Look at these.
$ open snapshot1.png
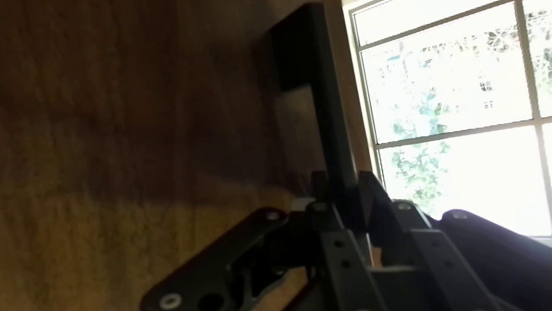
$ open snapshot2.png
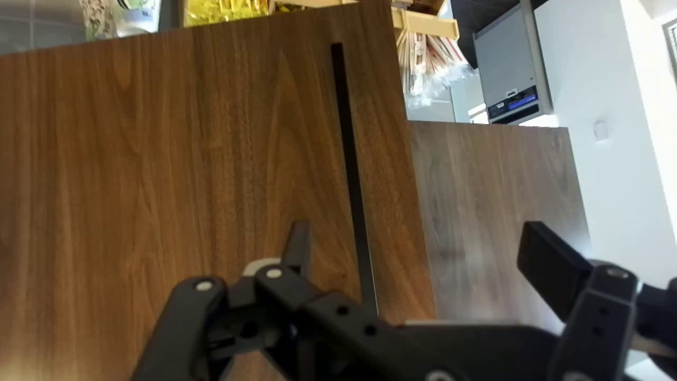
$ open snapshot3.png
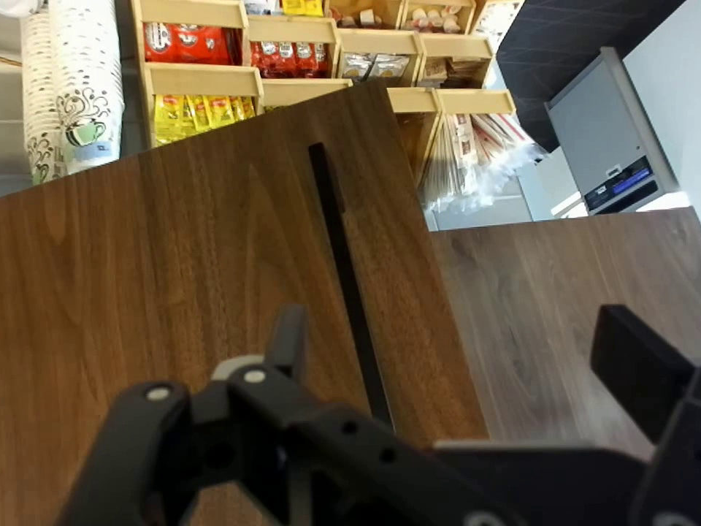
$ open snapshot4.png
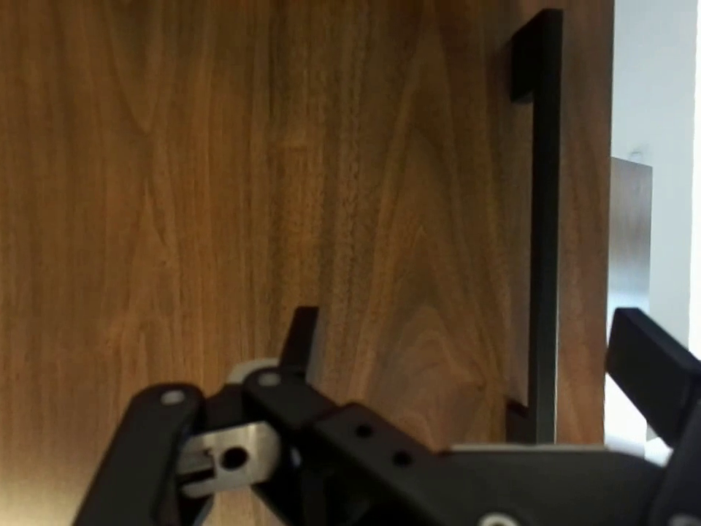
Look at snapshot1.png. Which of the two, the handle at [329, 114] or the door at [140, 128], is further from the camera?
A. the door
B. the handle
B
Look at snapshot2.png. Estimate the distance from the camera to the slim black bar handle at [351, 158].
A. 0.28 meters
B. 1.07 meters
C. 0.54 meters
A
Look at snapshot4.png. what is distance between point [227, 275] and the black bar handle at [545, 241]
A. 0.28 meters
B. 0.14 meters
B
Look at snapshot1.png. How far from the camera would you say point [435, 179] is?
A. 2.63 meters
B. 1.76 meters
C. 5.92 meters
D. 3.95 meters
A
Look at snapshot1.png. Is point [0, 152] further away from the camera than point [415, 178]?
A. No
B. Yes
A
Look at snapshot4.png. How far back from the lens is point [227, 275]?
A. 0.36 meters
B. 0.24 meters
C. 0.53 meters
B
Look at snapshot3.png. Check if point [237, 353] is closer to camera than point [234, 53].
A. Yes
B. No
A
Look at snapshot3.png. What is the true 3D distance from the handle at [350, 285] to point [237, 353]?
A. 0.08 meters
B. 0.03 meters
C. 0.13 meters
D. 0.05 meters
A
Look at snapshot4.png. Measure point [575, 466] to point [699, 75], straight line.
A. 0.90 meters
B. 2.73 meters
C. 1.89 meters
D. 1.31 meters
B
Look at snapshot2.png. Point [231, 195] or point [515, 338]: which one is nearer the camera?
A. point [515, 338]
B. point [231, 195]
A
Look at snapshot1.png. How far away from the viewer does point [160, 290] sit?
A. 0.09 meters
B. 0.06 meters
A
